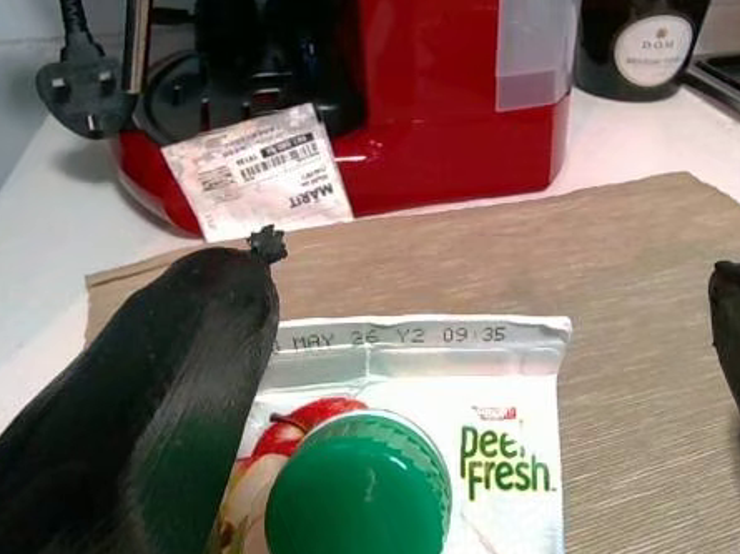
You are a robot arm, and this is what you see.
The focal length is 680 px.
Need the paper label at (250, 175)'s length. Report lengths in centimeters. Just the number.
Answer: 7.2
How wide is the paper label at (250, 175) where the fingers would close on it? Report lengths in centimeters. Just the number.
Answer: 5.1
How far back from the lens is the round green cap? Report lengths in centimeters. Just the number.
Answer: 9.9
